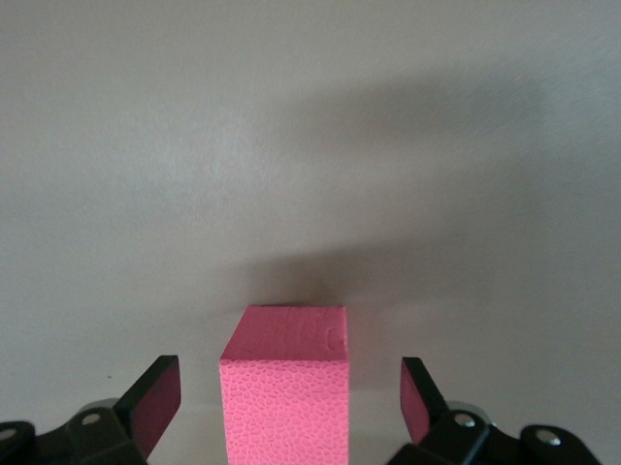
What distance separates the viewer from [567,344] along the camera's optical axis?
0.23m

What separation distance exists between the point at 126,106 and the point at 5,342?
0.18 meters

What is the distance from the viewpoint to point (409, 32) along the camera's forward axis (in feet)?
0.62

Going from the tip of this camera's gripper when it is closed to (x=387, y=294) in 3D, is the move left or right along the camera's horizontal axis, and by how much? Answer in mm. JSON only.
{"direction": "right", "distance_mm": 54}

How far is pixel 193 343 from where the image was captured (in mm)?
238

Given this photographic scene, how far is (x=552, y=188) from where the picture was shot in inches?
8.03

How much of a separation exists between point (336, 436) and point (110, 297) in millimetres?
159

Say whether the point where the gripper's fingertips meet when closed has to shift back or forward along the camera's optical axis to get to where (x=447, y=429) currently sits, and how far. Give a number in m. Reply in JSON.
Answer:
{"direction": "back", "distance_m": 0.063}

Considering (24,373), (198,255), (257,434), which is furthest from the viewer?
(24,373)

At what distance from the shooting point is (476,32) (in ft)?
0.61

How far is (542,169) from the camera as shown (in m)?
0.20

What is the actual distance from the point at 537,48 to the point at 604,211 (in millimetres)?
96

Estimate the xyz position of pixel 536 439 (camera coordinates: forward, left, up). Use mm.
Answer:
(95, -57, -52)

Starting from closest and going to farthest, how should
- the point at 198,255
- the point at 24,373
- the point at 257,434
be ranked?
the point at 257,434 < the point at 198,255 < the point at 24,373

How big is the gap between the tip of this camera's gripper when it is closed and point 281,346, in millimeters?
21

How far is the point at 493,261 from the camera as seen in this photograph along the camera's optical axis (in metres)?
0.22

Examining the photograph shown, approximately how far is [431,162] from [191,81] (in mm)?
136

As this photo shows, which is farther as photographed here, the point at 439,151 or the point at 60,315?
the point at 60,315

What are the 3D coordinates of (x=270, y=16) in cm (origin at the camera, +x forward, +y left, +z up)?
(19.1, 2.2, 11.2)

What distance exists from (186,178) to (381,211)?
0.11 m

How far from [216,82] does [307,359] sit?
5.88 inches

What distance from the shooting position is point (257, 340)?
0.19 m

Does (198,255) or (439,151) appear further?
(198,255)

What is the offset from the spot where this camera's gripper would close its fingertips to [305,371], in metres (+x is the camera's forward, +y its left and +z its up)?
(0.006, -0.007, 0.001)

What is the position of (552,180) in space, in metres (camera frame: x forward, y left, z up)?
(0.203, -0.130, 0.031)

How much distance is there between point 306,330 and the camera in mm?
197

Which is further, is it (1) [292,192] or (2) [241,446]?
(1) [292,192]
